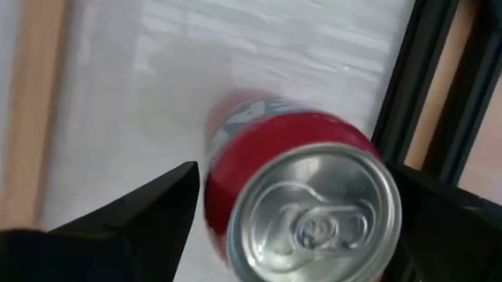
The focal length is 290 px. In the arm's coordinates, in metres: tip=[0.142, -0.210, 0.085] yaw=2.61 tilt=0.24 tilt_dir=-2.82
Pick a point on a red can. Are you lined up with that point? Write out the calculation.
Red can: pixel (302, 206)
Spot straight below the gripper: (292, 180)
Offset right in the picture: about -0.005 m (measured parallel to the ground, though from here the point appears right of the landing spot)
Offset up in the picture: about 0.002 m
Picture right, in the arm's axes = (cos(yaw), sin(yaw)) = (cos(2.61), sin(2.61)) = (-0.862, 0.507)
Picture up, in the arm's axes = (-sin(yaw), cos(yaw)) = (-0.507, -0.862)
Move = offset right * picture right + offset up * picture up = -0.005 * (-0.862, 0.507) + 0.002 * (-0.507, -0.862) = (0.003, -0.004) m
New position = tip + move = (0.142, -0.210) + (0.003, -0.004) = (0.145, -0.214) m
Length of the move = sqrt(0.003^2 + (-0.004)^2) = 0.005 m
Lined up (within 0.02 m)? 0.005 < 0.02, so yes
